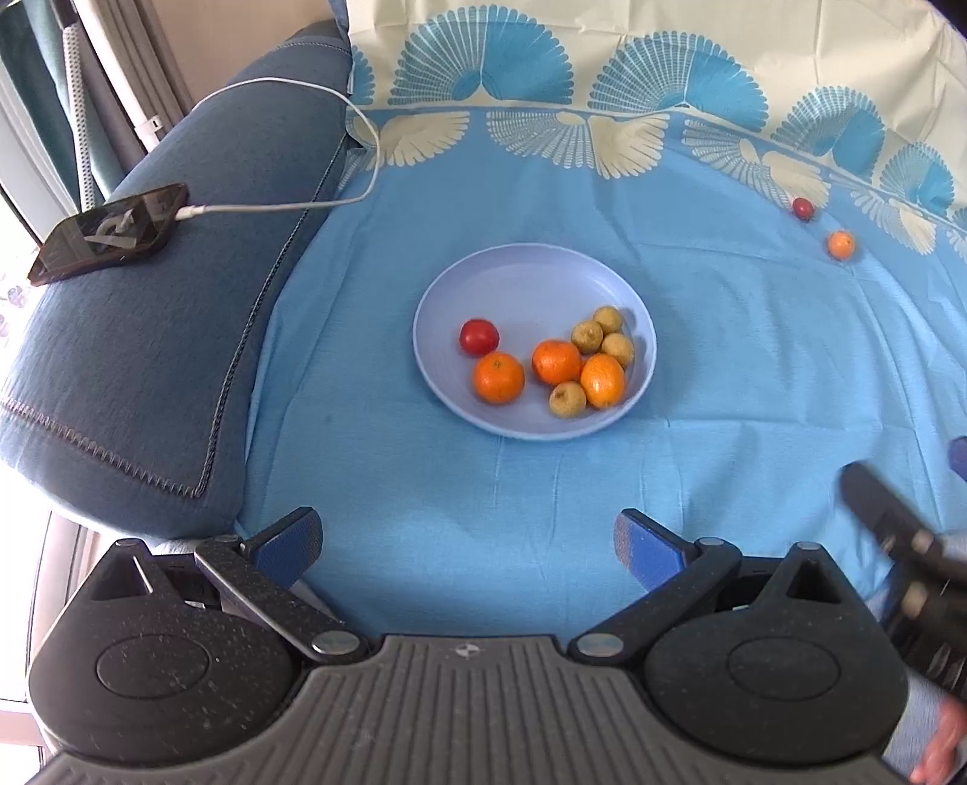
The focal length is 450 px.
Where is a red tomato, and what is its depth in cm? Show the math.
Pixel: (478, 336)
Edge pixels: (460, 345), (495, 328)
Apparent size = sqrt((495 - 460)^2 + (345 - 328)^2) = 39 px
Actual size ≈ 3.0 cm
Depth = focal length * actual size / apparent size = 450 * 3.0 / 39 = 34.6 cm
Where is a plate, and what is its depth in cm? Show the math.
Pixel: (535, 290)
Edge pixels: (413, 342), (656, 342)
Apparent size = 656 - 413 = 243 px
Actual size ≈ 19.0 cm
Depth = focal length * actual size / apparent size = 450 * 19.0 / 243 = 35.2 cm
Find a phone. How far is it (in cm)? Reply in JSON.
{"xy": [119, 232], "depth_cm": 23.6}
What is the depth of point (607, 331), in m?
0.347
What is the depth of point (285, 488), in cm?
31.1
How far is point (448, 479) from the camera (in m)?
0.309
